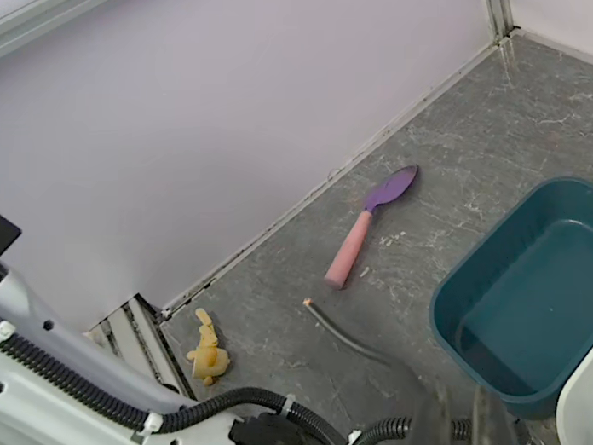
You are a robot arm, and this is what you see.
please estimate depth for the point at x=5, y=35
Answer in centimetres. Somewhere near 66.3 centimetres.
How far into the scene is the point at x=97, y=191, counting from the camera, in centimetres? The camera is 81.4 centimetres from the point at x=97, y=191.
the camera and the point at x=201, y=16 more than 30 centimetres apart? yes
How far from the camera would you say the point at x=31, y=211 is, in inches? About 31.2 inches from the camera.
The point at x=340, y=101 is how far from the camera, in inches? Somewhere near 35.9 inches.
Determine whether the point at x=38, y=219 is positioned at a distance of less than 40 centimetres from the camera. no
